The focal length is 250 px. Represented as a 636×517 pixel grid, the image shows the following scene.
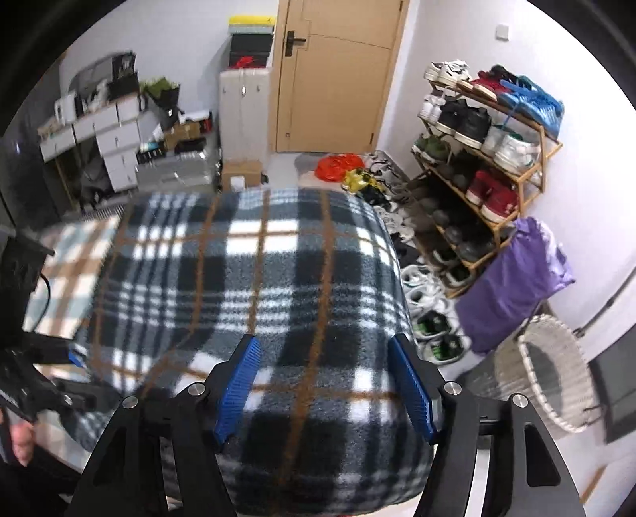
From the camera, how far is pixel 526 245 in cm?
52.6

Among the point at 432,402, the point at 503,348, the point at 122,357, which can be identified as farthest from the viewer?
the point at 503,348

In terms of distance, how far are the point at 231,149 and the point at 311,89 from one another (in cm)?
81.7

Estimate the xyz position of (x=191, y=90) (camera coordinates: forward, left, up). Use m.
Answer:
(1.339, 0.948, 1.271)

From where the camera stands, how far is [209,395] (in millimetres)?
66

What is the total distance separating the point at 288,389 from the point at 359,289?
0.205 ft

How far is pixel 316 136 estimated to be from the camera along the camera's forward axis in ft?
6.18

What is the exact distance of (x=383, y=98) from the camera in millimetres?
1706

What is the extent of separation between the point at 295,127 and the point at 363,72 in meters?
0.74

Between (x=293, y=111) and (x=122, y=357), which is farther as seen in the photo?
(x=293, y=111)

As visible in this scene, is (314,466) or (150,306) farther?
(150,306)

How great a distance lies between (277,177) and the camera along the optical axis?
1.56 m

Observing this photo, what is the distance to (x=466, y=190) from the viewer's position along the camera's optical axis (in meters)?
0.79

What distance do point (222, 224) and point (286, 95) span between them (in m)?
1.89

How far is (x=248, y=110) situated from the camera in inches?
48.06

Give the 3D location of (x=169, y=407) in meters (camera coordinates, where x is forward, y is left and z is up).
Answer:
(0.059, 0.050, -0.048)

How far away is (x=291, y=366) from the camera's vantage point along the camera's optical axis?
106mm

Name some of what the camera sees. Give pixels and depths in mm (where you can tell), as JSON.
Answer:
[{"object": "door", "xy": [337, 75], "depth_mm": 1527}, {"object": "white wicker basket", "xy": [544, 377]}, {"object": "wooden shoe rack", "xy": [477, 158]}, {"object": "thick plaid fleece garment", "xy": [253, 302], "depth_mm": 133}, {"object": "purple bag", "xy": [513, 286], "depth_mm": 572}, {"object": "floor", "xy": [469, 361], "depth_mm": 710}]
